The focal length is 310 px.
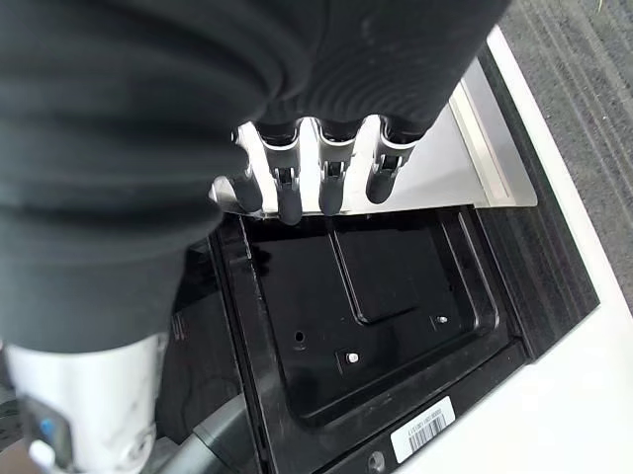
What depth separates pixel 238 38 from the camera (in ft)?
0.152

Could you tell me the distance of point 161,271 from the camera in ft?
0.213

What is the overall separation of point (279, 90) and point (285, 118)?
0.89 inches

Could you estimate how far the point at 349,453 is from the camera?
0.174 meters

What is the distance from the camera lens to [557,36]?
50.6cm

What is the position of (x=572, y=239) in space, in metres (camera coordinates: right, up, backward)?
(0.358, 0.021, -0.415)

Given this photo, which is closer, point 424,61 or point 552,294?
point 424,61

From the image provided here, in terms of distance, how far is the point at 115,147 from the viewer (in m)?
0.046

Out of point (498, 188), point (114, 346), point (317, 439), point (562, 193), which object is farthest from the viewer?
point (562, 193)

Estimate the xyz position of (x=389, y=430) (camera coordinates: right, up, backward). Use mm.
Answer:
(53, -107, -192)

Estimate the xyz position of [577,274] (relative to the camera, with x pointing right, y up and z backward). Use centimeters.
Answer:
(34.6, -2.4, -39.3)

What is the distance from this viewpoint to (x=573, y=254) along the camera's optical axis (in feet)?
1.325

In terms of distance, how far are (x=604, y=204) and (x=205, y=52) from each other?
0.659 meters

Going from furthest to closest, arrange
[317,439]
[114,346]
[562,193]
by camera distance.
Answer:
1. [562,193]
2. [317,439]
3. [114,346]

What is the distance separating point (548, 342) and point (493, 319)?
88mm

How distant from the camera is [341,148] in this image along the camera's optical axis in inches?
5.43

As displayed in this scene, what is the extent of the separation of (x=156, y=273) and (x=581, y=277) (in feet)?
1.669

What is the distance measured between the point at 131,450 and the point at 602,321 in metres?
0.538

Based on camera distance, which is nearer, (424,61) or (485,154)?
(424,61)

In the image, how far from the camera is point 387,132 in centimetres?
12.3

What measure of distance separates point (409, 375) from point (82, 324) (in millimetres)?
203

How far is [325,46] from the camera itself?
0.189 feet

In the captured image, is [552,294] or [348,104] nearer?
[348,104]
